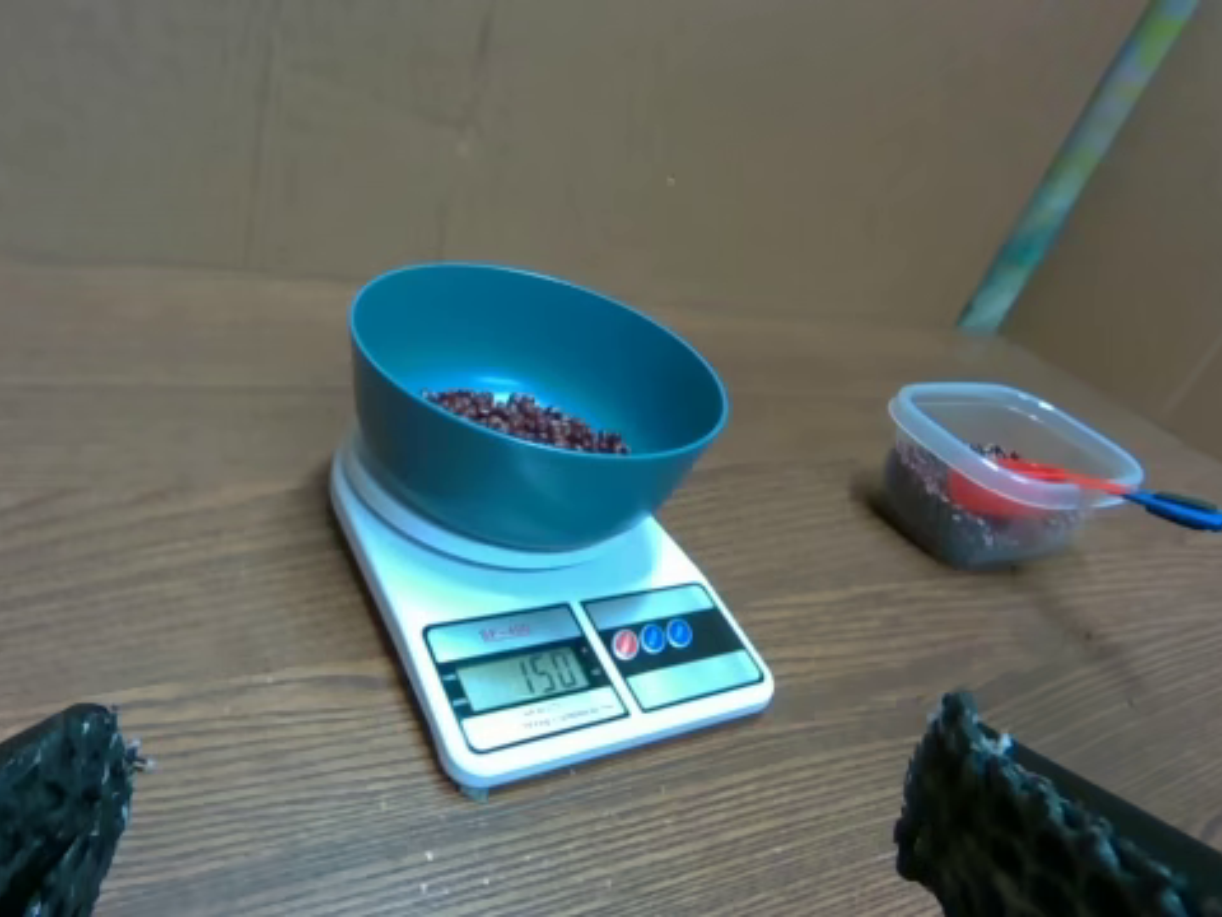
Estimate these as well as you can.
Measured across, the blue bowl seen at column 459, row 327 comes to thirteen centimetres.
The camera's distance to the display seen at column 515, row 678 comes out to thirty-one centimetres.
